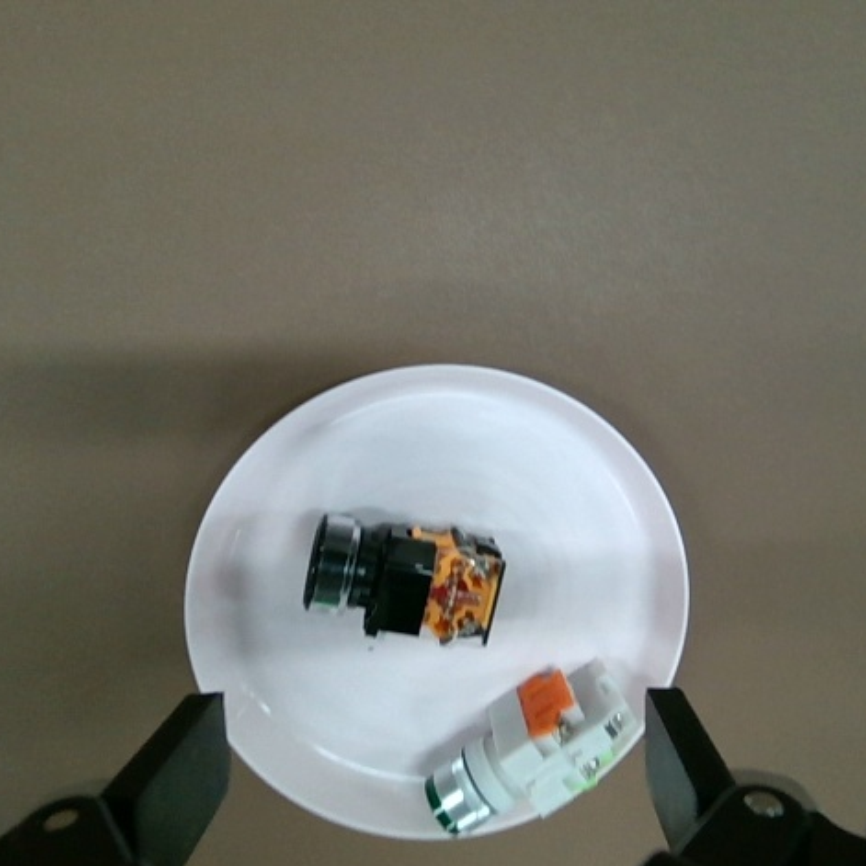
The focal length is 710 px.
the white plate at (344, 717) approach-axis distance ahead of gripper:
11.0 cm
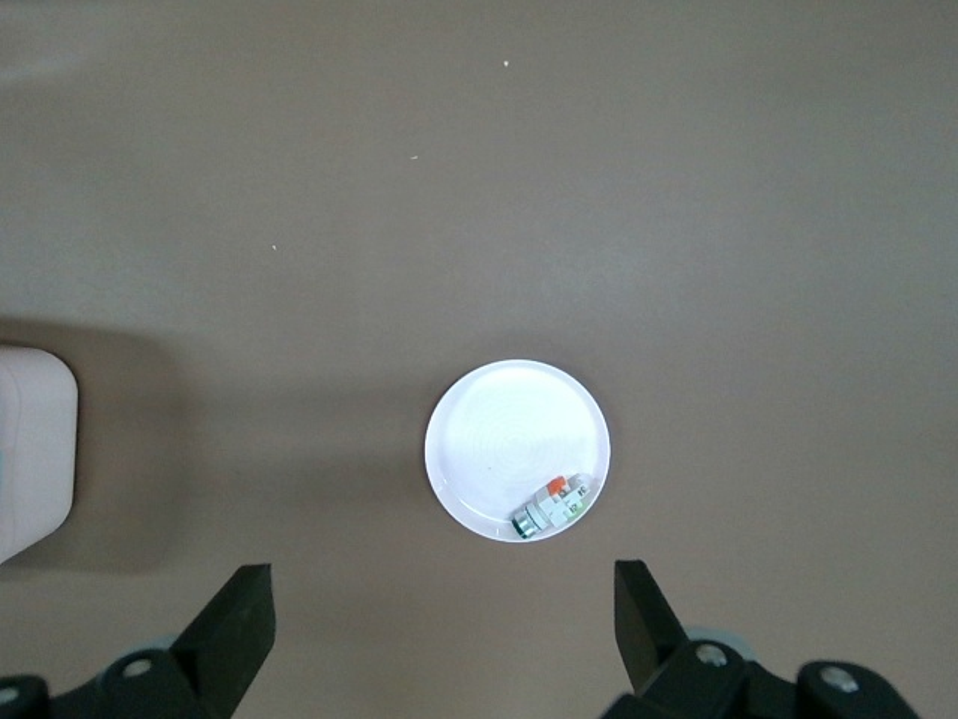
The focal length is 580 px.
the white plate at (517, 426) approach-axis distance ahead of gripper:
42.1 cm
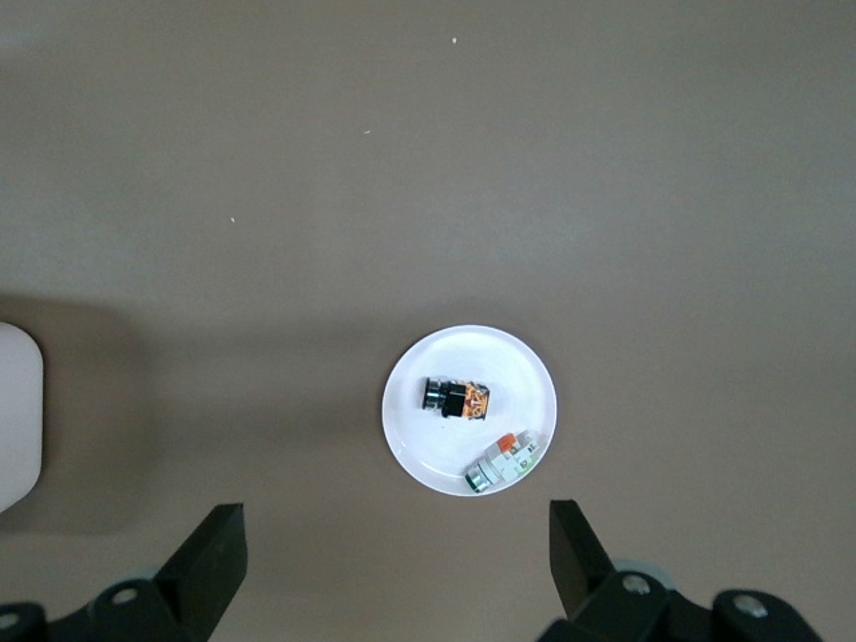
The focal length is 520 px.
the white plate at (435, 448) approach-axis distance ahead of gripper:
38.6 cm
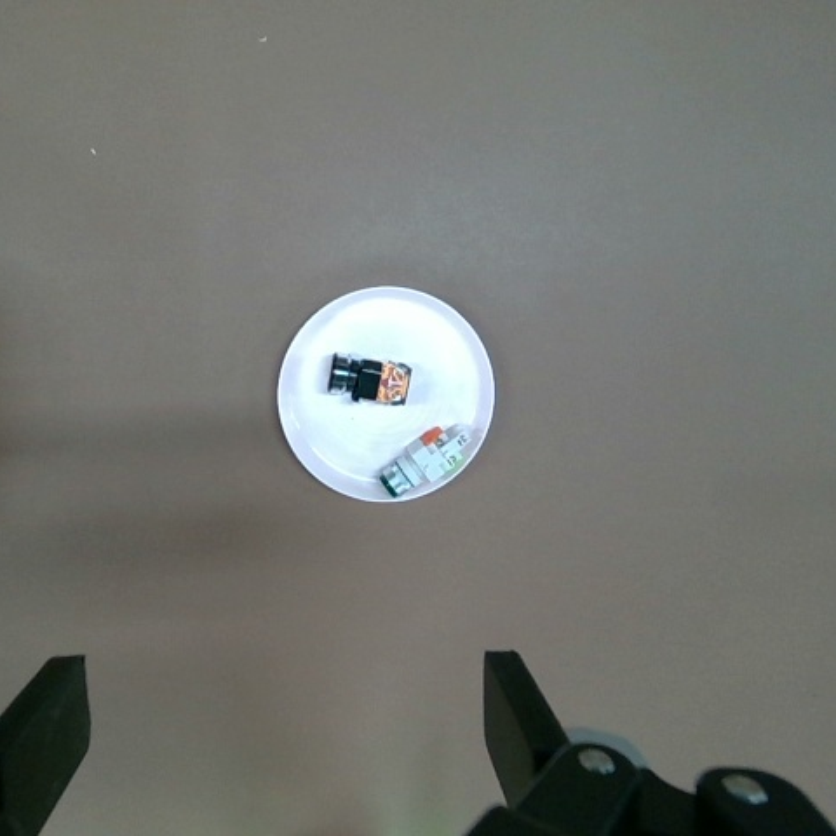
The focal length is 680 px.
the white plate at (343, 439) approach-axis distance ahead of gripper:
43.1 cm
